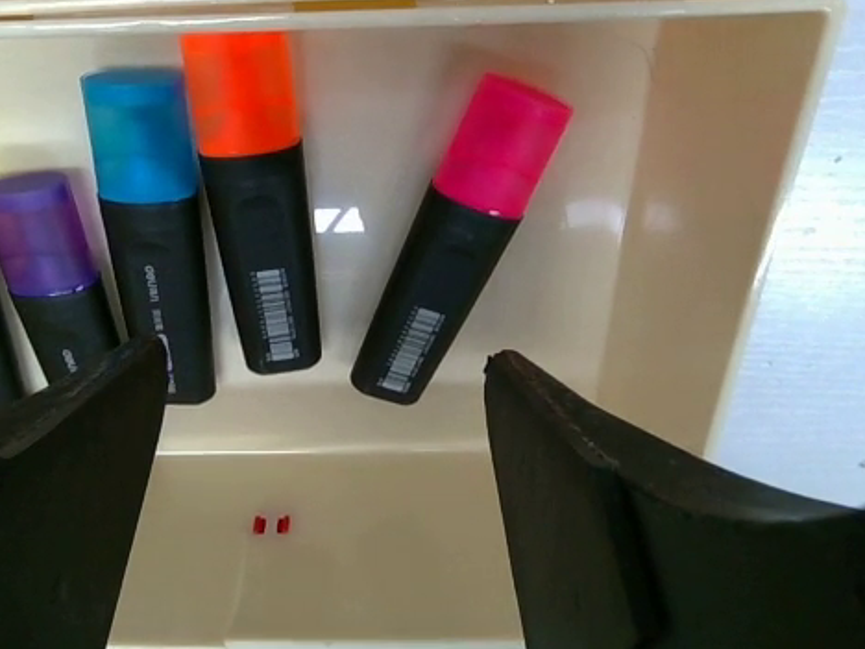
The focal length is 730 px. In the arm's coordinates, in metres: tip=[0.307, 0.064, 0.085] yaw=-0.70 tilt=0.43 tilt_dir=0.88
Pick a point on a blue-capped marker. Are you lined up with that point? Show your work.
Blue-capped marker: pixel (135, 106)
Spot straight below the gripper: (333, 226)
Error right in the picture: about -0.048 m
Error up in the picture: about 0.039 m
Picture right, in the arm's axes = (cos(yaw), sin(yaw)) = (cos(-0.70), sin(-0.70)) = (0.765, -0.644)
Picture up, in the arm's axes = (-sin(yaw), cos(yaw)) = (0.644, 0.765)
Move = error right * picture right + error up * picture up = -0.048 * (0.765, -0.644) + 0.039 * (0.644, 0.765) = (-0.012, 0.061) m
Target = tip + move = (0.307, 0.064) + (-0.012, 0.061) = (0.295, 0.125) m
Distance to move = sqrt((-0.012)^2 + 0.061^2) = 0.062 m
Lined up (within 0.02 m)? 0.062 >= 0.02, so no
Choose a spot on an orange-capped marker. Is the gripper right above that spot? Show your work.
Orange-capped marker: pixel (243, 95)
Spot straight below the gripper: (333, 226)
Error right in the picture: about -0.021 m
Error up in the picture: about 0.042 m
Picture right, in the arm's axes = (cos(yaw), sin(yaw)) = (cos(-0.70), sin(-0.70)) = (0.765, -0.644)
Picture up, in the arm's axes = (-sin(yaw), cos(yaw)) = (0.644, 0.765)
Move = error right * picture right + error up * picture up = -0.021 * (0.765, -0.644) + 0.042 * (0.644, 0.765) = (0.011, 0.046) m
Target = tip + move = (0.307, 0.064) + (0.011, 0.046) = (0.318, 0.110) m
Distance to move = sqrt(0.011^2 + 0.046^2) = 0.047 m
Lined up (within 0.02 m)? 0.047 >= 0.02, so no
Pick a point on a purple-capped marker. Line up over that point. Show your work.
Purple-capped marker: pixel (28, 208)
Spot straight below the gripper: (333, 226)
Error right in the picture: about -0.082 m
Error up in the picture: about 0.012 m
Picture right, in the arm's axes = (cos(yaw), sin(yaw)) = (cos(-0.70), sin(-0.70)) = (0.765, -0.644)
Picture up, in the arm's axes = (-sin(yaw), cos(yaw)) = (0.644, 0.765)
Move = error right * picture right + error up * picture up = -0.082 * (0.765, -0.644) + 0.012 * (0.644, 0.765) = (-0.055, 0.062) m
Target = tip + move = (0.307, 0.064) + (-0.055, 0.062) = (0.252, 0.126) m
Distance to move = sqrt((-0.055)^2 + 0.062^2) = 0.083 m
Lined up before moving (within 0.02 m)? 0.083 >= 0.02, so no
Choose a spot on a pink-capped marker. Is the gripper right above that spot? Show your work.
Pink-capped marker: pixel (512, 124)
Spot straight below the gripper: (333, 226)
Error right in the picture: about 0.046 m
Error up in the picture: about 0.035 m
Picture right, in the arm's axes = (cos(yaw), sin(yaw)) = (cos(-0.70), sin(-0.70)) = (0.765, -0.644)
Picture up, in the arm's axes = (-sin(yaw), cos(yaw)) = (0.644, 0.765)
Move = error right * picture right + error up * picture up = 0.046 * (0.765, -0.644) + 0.035 * (0.644, 0.765) = (0.058, -0.003) m
Target = tip + move = (0.307, 0.064) + (0.058, -0.003) = (0.365, 0.061) m
Distance to move = sqrt(0.058^2 + (-0.003)^2) = 0.058 m
Lined up (within 0.02 m)? 0.058 >= 0.02, so no
